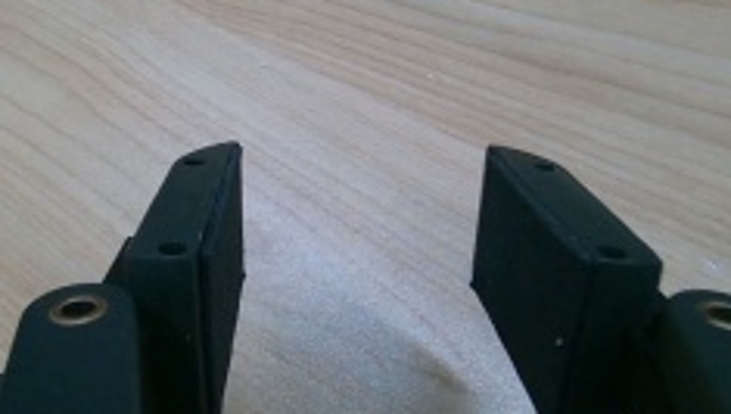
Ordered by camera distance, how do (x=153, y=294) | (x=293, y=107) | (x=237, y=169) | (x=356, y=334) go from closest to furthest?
(x=153, y=294), (x=237, y=169), (x=356, y=334), (x=293, y=107)

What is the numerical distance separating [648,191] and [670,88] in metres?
0.034

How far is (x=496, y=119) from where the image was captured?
157 mm

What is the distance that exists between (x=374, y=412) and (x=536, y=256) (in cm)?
4.6

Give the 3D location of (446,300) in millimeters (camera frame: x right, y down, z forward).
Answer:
(15, 17, 129)

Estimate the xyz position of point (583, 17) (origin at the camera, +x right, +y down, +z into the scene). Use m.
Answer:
(0.056, -0.050, 0.180)

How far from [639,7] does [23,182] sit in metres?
0.159

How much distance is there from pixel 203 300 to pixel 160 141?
81mm

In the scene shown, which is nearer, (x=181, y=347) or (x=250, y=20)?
(x=181, y=347)

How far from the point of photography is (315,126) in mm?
152

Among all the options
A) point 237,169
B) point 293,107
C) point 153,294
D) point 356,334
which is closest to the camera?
point 153,294

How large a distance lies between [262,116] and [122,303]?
3.53 inches

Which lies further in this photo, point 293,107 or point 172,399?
point 293,107

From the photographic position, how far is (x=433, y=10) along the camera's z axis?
178 millimetres

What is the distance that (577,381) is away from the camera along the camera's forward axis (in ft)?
0.258

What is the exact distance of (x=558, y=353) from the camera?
0.262 feet

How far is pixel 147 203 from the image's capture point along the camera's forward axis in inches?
5.37

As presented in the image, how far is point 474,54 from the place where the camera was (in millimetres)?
169

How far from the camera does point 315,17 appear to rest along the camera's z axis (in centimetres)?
17.4

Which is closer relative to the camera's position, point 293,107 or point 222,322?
point 222,322

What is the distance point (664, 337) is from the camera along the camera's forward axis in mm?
71

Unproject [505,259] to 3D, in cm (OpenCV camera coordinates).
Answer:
(1.9, 0.7, 9.5)

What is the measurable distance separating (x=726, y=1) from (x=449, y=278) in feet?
0.392
